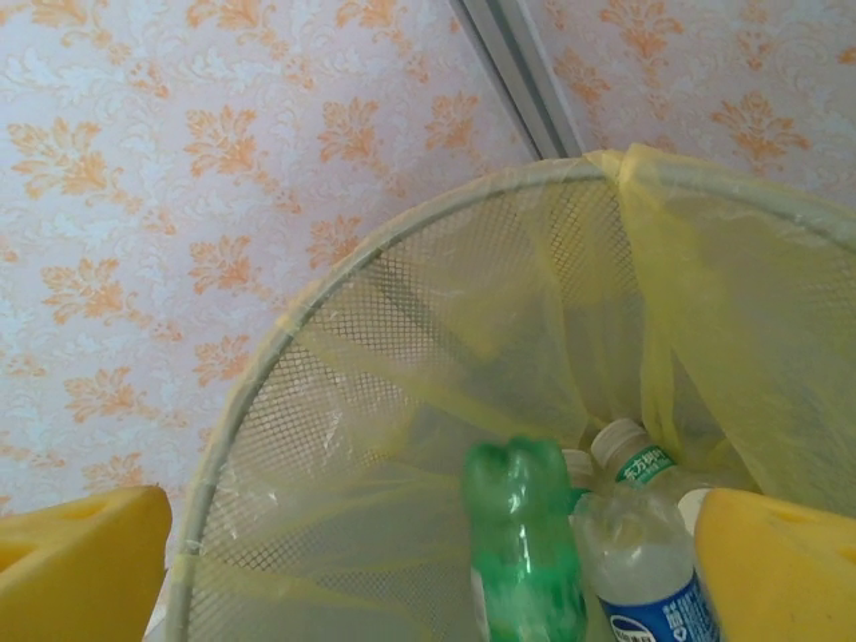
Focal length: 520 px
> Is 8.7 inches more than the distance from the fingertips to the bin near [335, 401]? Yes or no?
Yes
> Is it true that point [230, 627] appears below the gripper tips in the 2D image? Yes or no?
Yes
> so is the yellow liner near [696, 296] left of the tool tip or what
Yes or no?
No
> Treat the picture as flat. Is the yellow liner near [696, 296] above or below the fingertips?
Above
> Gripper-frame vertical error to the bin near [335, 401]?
Down: 2.9 inches
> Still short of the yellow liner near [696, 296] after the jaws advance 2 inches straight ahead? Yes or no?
Yes
